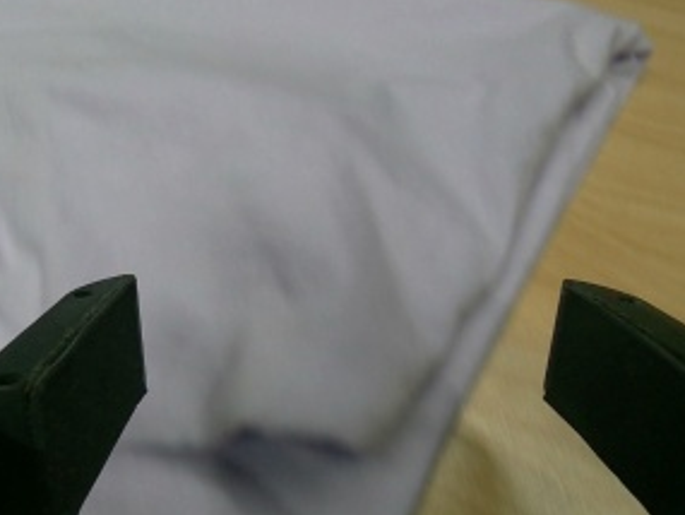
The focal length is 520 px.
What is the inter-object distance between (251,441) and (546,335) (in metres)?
0.078

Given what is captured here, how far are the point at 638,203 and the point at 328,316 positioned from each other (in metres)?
0.101

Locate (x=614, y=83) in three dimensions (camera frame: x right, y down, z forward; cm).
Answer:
(9.7, -6.3, 19.8)

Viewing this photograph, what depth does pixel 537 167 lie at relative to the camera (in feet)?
0.561

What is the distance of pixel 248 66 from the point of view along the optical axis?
0.195m

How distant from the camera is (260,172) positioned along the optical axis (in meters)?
0.166

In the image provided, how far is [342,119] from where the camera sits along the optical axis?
182 millimetres

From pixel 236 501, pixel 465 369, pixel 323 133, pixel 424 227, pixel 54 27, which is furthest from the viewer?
pixel 54 27

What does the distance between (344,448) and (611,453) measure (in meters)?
0.055

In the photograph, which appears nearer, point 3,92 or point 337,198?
point 337,198

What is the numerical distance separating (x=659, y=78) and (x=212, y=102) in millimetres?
162

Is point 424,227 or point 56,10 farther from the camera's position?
point 56,10

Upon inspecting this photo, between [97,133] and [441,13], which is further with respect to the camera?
[441,13]

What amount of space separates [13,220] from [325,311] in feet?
0.318

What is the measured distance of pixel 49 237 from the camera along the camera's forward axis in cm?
14.4

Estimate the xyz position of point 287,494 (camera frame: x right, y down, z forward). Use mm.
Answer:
(-12, 51, 110)

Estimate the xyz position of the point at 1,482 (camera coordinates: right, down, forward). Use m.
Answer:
(-0.042, 0.028, 0.060)

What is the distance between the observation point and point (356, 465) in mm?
115

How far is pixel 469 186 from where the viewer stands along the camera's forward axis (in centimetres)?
16.5

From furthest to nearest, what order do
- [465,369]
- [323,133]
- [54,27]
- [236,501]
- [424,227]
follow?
[54,27] > [323,133] > [424,227] > [465,369] > [236,501]

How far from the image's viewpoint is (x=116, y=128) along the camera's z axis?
0.562 ft

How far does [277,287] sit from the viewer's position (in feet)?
0.462

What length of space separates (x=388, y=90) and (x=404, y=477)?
13.3 cm
